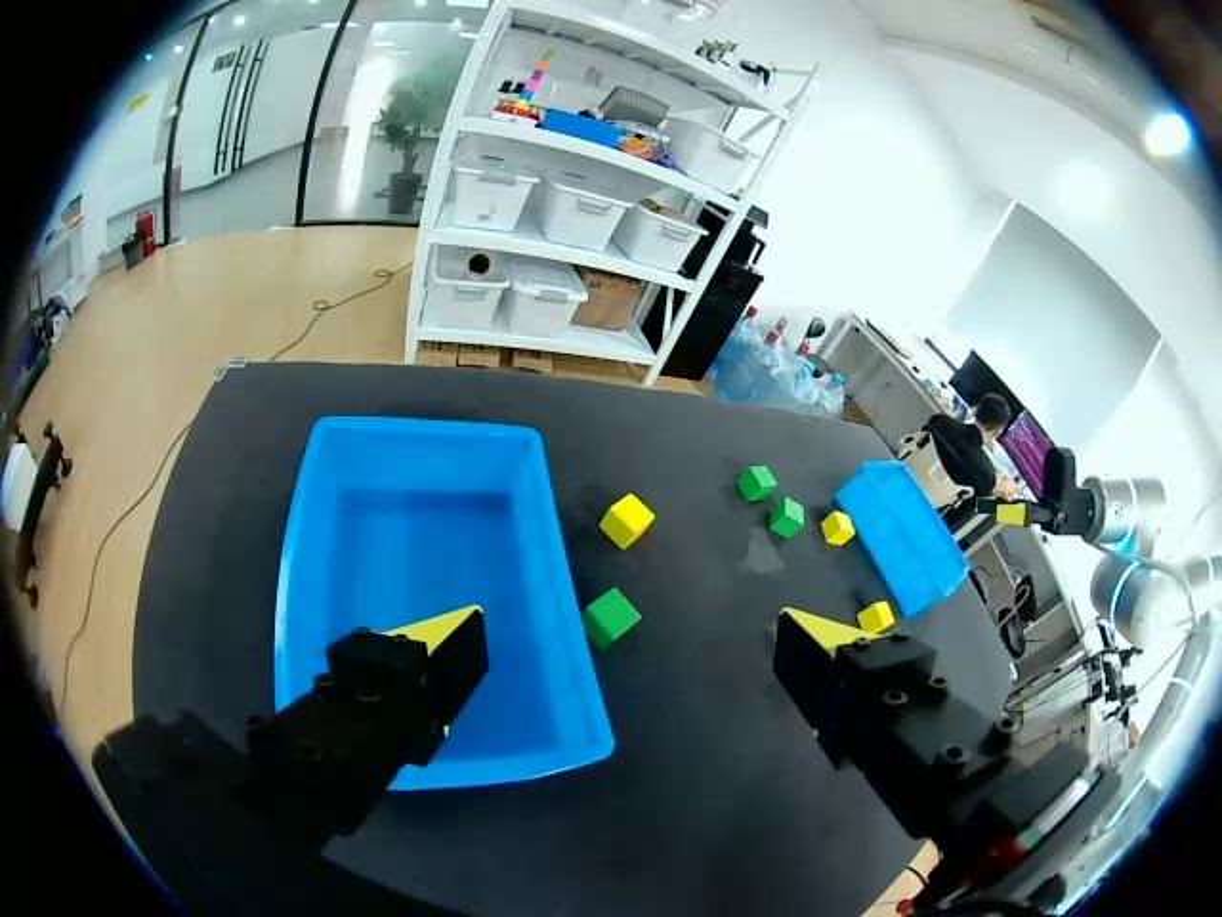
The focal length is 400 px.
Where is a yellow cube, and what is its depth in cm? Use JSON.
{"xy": [631, 516], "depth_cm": 33.1}
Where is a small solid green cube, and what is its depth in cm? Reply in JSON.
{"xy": [787, 516], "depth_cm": 42.1}
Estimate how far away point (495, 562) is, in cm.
28.3
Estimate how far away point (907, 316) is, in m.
2.619
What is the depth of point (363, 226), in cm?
198.9
